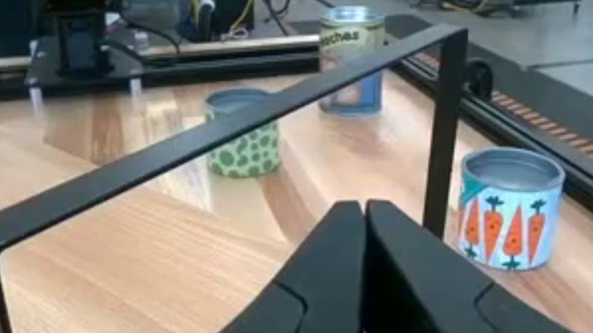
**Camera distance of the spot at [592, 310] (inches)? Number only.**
14.2

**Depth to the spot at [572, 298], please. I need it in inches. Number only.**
14.6

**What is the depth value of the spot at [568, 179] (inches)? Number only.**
19.6

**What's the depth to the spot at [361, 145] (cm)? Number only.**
54.3

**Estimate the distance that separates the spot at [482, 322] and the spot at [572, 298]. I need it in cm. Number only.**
33.8

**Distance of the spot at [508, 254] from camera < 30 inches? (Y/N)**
Y

